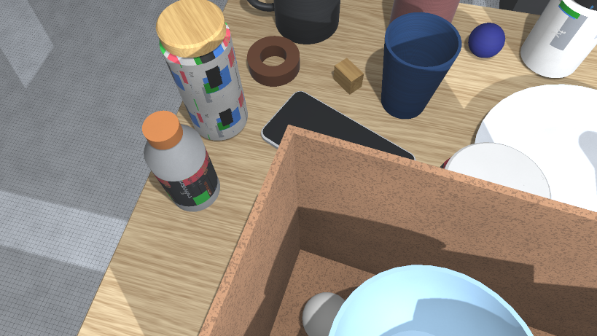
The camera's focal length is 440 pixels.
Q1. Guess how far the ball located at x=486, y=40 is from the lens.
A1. 0.504 metres

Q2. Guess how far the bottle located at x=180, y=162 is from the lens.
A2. 0.371 metres

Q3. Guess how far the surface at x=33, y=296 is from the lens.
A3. 1.079 metres

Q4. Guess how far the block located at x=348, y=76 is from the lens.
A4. 0.498 metres

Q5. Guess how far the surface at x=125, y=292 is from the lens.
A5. 0.416 metres

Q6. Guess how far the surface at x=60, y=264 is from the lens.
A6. 1.115 metres

